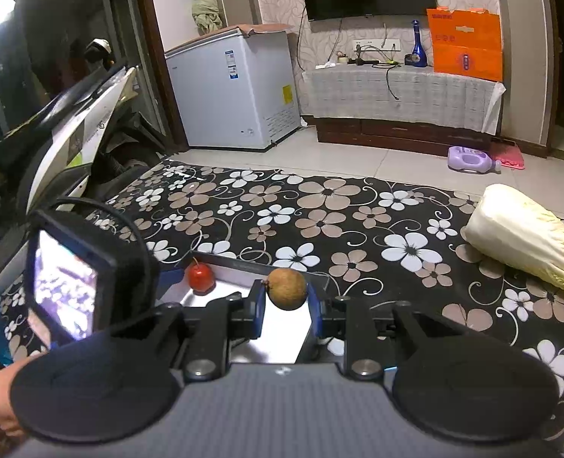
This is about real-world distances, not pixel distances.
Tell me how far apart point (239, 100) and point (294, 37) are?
742 mm

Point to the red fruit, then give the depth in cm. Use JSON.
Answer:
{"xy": [200, 277], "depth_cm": 31.2}

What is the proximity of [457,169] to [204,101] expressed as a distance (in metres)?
1.741

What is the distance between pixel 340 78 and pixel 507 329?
5.365 ft

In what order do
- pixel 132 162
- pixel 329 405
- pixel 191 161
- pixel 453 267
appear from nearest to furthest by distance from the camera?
pixel 329 405
pixel 453 267
pixel 132 162
pixel 191 161

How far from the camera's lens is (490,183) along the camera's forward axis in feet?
3.780

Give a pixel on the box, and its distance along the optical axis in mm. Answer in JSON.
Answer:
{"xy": [241, 267], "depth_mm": 303}

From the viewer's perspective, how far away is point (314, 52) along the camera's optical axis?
6.003 ft

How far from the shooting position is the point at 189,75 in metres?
1.778

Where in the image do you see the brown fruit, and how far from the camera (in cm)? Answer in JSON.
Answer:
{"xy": [286, 288], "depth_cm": 13.2}

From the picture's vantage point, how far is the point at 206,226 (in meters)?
0.441

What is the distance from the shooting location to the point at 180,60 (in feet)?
5.681

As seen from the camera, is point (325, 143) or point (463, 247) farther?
point (325, 143)

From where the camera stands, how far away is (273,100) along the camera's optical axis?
182.7cm

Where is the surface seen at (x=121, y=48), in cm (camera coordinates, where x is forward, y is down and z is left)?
(176.6, -153.9, 139.8)

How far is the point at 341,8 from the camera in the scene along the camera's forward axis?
4.812ft

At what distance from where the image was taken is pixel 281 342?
25.4 centimetres

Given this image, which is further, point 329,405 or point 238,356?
point 238,356

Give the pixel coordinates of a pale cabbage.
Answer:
[526, 237]

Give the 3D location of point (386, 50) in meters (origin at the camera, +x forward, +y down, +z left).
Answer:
(1.561, -1.223, -0.719)

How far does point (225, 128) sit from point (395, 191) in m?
1.740
